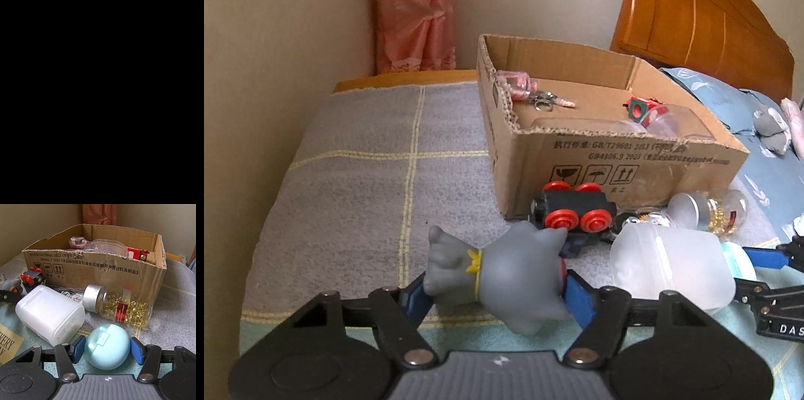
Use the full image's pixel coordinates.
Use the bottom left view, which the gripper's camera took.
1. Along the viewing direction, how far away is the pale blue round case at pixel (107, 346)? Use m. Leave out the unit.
0.127
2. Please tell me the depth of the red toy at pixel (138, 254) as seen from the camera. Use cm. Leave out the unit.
25.3
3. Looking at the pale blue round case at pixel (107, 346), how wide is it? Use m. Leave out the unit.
0.046
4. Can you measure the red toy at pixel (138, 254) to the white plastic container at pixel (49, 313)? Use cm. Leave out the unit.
20.9
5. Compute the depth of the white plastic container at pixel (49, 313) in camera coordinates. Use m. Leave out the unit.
0.144
